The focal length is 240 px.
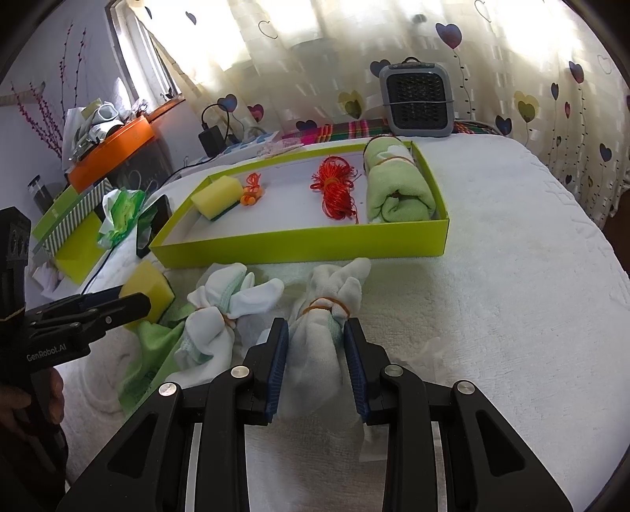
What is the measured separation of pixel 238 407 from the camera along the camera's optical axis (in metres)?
0.063

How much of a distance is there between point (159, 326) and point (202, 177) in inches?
13.95

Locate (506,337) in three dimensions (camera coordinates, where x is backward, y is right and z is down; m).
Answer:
(-0.106, 0.116, 0.044)

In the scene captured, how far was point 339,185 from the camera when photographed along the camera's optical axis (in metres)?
0.204

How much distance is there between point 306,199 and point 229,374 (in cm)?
20.5

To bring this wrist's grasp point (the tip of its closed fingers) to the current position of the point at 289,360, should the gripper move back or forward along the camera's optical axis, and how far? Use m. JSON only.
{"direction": "back", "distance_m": 0.023}

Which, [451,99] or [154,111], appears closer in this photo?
[451,99]

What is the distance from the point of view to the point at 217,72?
37.9cm

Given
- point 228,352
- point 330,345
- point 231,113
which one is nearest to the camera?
point 330,345

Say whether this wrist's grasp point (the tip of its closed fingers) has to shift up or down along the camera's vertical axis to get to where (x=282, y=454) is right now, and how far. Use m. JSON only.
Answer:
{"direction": "down", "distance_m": 0.065}

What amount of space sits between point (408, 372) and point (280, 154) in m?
0.396

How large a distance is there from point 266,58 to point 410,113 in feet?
1.024

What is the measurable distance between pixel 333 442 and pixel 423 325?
84mm

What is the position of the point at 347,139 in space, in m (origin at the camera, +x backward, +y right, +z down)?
(-0.382, 0.060, -0.218)

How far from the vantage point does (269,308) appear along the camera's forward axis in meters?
0.139

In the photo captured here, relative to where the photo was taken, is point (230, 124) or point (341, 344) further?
point (230, 124)

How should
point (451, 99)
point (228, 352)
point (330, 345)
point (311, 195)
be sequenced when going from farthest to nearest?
1. point (451, 99)
2. point (311, 195)
3. point (228, 352)
4. point (330, 345)

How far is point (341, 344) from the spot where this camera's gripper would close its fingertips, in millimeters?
21

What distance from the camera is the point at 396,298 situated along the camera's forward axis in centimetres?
14.9

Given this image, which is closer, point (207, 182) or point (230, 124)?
point (207, 182)

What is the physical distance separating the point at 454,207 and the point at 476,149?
16.7cm

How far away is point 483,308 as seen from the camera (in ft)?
0.407

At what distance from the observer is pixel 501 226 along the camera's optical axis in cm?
16.2

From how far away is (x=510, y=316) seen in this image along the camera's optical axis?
0.372ft

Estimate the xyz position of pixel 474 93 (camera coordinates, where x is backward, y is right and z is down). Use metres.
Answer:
(-0.343, 0.355, -0.374)

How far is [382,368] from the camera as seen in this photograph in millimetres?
78

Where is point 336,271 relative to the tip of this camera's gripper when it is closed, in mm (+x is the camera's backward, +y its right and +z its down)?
(-6, 11, -32)
